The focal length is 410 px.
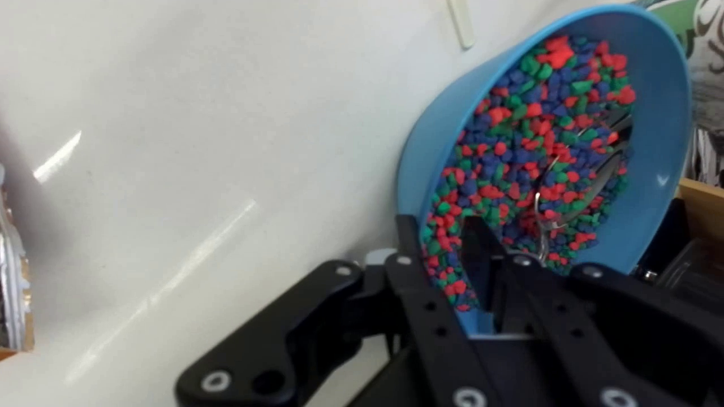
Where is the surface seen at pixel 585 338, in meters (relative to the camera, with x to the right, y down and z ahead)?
(0.046, 0.028, 0.086)

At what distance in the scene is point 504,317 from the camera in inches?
5.02

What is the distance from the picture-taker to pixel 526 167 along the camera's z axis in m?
0.211

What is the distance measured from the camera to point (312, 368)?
0.335 feet

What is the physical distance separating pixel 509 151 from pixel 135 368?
0.210 meters

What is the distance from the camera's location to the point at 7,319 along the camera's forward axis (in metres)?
0.128

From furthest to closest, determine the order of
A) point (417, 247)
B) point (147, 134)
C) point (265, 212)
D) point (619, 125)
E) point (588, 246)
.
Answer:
point (588, 246)
point (619, 125)
point (265, 212)
point (147, 134)
point (417, 247)

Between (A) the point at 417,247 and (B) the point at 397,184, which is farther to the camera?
(B) the point at 397,184

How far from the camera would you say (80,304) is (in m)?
0.176

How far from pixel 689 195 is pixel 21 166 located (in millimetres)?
438

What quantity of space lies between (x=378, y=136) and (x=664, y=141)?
0.153 meters

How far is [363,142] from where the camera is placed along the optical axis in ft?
0.689

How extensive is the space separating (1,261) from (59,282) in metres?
0.040

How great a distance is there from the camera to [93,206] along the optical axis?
16.4cm

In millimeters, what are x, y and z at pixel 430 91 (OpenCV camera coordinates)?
(34, -59, 216)

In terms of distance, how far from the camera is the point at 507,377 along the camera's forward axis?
8.4cm

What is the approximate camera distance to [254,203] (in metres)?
0.195

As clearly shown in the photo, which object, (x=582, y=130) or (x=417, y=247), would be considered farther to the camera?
(x=582, y=130)

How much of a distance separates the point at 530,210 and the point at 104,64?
0.674 feet

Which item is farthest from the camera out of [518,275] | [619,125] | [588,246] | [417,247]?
[588,246]

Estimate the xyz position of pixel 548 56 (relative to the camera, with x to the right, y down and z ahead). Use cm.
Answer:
(8.3, -6.7, 18.7)

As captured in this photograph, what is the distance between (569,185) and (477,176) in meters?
0.057
